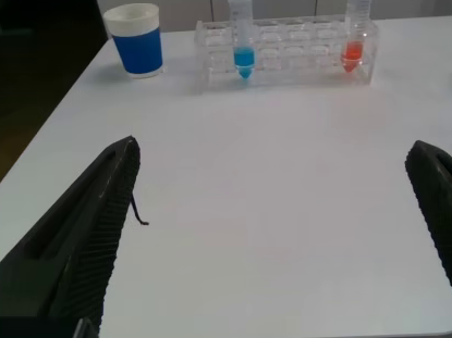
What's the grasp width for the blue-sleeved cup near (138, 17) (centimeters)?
Somewhere near 6.5 centimeters.
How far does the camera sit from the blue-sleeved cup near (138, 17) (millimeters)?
Around 471 millimeters.
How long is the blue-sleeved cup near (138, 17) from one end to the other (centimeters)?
Estimated 10.7 centimeters.
